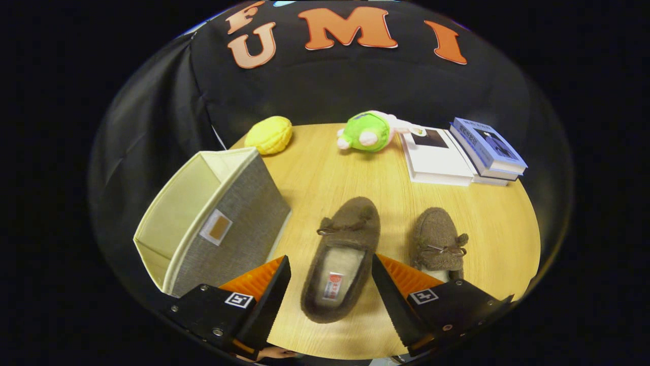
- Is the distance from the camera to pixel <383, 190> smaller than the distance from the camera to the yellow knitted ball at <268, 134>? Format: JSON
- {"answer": true}
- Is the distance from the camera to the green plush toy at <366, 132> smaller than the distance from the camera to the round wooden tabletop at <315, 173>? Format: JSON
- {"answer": true}
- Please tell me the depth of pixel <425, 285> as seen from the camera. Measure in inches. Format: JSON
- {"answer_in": 3.0}
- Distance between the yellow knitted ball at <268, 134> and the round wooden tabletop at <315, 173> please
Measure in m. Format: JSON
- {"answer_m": 0.204}
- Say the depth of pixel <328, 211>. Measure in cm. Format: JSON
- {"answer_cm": 33.9}
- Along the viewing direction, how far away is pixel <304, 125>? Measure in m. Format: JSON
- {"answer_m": 0.667}
